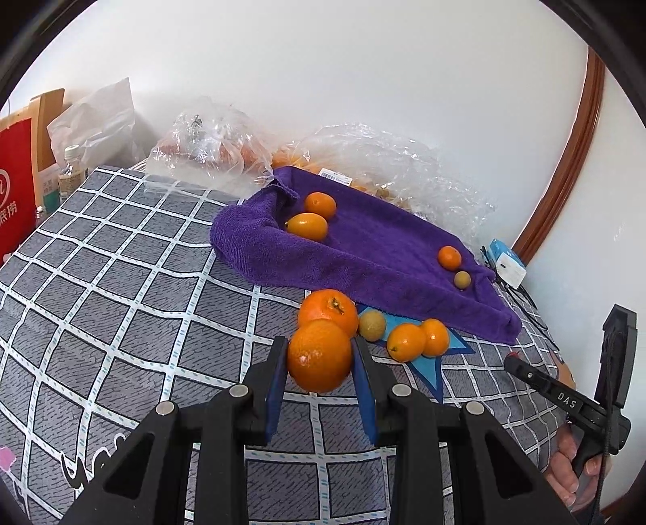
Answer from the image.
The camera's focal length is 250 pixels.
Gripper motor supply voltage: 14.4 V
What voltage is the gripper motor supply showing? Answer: 14.4 V
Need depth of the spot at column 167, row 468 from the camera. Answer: 42 mm.
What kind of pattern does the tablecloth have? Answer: It has a grid of dark grey squares separated by pale, light-coloured lines.
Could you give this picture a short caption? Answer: Robot gripper reaching toward fruit on a table
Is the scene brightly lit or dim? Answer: Brightly and evenly lit
